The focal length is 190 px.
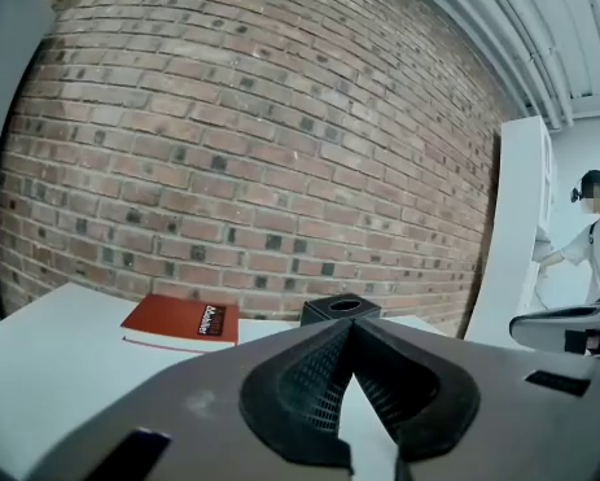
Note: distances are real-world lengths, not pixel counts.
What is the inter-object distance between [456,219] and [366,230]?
0.52 m

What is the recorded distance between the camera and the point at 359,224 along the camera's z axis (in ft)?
1.94

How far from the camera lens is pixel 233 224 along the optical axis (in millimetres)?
504

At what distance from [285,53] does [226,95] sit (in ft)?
0.72

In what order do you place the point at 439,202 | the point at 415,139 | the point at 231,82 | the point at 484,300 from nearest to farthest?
the point at 231,82, the point at 415,139, the point at 439,202, the point at 484,300

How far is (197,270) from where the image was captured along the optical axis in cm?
50.1

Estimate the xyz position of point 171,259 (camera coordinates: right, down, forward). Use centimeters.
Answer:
(-32.7, 5.2, 47.9)

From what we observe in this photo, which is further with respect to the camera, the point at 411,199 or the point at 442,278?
the point at 442,278

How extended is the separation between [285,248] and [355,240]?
0.22 m

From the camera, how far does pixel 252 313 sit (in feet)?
1.82

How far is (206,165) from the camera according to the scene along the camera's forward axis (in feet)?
1.51

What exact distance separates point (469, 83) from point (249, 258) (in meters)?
1.39

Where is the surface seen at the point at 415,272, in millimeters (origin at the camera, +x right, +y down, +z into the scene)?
(454, 139, 690)

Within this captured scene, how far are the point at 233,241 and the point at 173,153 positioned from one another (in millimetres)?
267

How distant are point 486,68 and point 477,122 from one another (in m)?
0.60

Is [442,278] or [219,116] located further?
[442,278]

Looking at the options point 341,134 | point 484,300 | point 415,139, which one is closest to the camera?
point 341,134

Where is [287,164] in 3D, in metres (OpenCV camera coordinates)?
(-0.040, -0.203, 0.506)

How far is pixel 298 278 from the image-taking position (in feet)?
1.88

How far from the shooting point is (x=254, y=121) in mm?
465

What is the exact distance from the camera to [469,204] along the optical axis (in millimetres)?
727

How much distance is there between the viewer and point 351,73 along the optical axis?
49.0cm

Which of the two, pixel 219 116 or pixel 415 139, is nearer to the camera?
pixel 219 116
